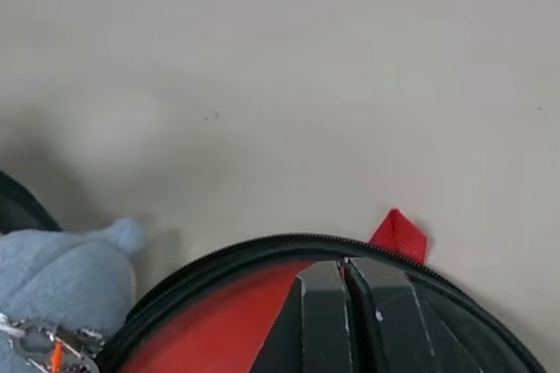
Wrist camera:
The span of the red fabric at [396, 234] along its longest direction is 22 mm.
The small pale-blue fluffy plush charm at [69, 280] lies at a distance from the red fabric at [396, 234] of about 131 mm.
